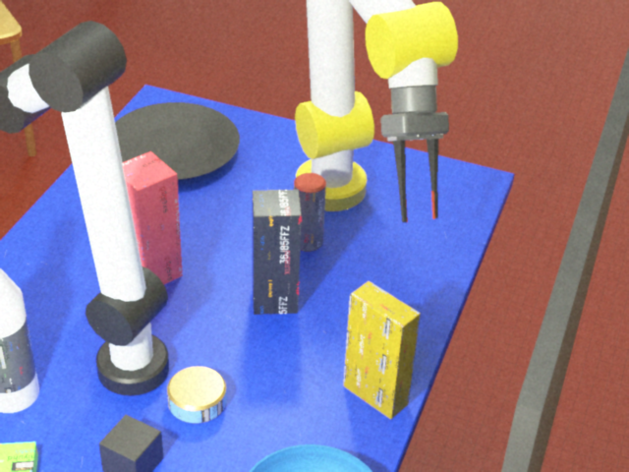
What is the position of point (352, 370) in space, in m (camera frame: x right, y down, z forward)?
(0.055, 0.195, 1.625)

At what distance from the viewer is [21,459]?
150.1 cm

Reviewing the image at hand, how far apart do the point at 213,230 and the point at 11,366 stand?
0.492 meters

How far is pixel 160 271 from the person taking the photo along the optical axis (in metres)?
1.796

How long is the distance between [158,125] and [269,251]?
22.53 inches

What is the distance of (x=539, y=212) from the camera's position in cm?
352.5

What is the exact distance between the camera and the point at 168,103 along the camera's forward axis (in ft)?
7.157

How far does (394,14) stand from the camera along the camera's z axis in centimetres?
165.3

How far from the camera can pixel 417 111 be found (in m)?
1.666

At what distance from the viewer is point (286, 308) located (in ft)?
5.799

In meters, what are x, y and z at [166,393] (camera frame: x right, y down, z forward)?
(-0.217, 0.231, 1.639)

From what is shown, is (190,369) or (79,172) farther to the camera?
(190,369)

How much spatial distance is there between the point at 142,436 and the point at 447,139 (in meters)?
2.491

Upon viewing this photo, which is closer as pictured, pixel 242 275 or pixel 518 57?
pixel 242 275

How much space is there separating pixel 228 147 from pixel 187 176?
123 millimetres

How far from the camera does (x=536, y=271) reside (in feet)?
10.855

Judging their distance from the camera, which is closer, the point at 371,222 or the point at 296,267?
the point at 296,267

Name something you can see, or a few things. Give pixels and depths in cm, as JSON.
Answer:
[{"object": "plate", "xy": [179, 137], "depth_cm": 213.1}]
